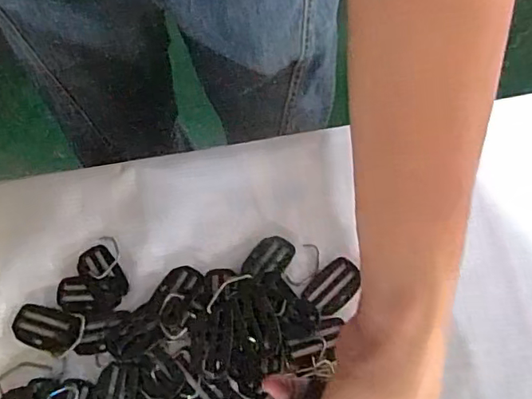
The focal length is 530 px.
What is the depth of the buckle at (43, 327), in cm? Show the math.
Edge pixels: (14, 319), (78, 339)
Real span ≈ 4.7 cm
Span in pixels = √((78 − 14)² + (339 − 319)²) = 67 px
Distance from the camera = focal length × real span ÷ span in pixels = 530 × 4.7 ÷ 67 = 37.2 cm
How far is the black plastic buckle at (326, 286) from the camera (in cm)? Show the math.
Edge pixels: (355, 265), (313, 307)
Real span ≈ 4.3 cm
Span in pixels = √((355 − 313)² + (307 − 265)²) = 59 px
Distance from the camera = focal length × real span ÷ span in pixels = 530 × 4.3 ÷ 59 = 38.6 cm
